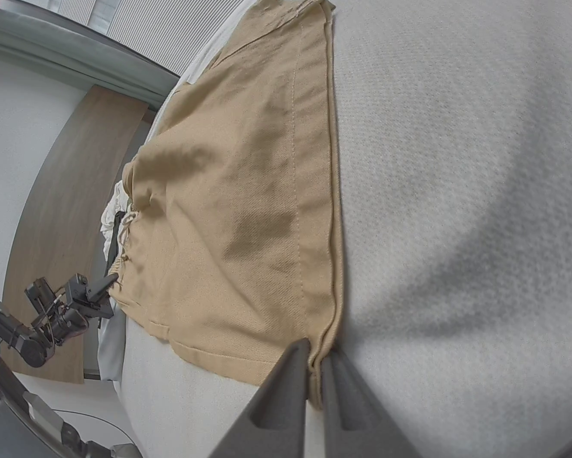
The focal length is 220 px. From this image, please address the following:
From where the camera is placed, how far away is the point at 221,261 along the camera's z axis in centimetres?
11.8

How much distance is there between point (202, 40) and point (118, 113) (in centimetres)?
60.7

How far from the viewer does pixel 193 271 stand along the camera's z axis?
145 millimetres

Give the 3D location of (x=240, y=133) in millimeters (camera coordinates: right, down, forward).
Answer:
(-27, -55, 123)

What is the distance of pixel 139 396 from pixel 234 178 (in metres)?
0.332

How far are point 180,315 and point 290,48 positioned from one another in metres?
0.200

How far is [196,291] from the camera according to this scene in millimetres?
139

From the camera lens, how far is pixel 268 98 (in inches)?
4.56

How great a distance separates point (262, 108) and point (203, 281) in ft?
0.355

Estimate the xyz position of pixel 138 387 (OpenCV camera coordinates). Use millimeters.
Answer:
(-215, 220, 244)

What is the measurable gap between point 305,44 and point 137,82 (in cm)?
141.3

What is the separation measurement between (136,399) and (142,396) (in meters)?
0.053

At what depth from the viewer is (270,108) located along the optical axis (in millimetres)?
115

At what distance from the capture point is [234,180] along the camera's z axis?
0.378ft

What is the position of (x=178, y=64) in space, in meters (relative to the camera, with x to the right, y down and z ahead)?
(-0.644, -0.937, 1.050)

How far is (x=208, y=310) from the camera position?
12.7 centimetres

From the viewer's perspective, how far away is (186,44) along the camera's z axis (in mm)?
952

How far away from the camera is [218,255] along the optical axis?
0.119 meters
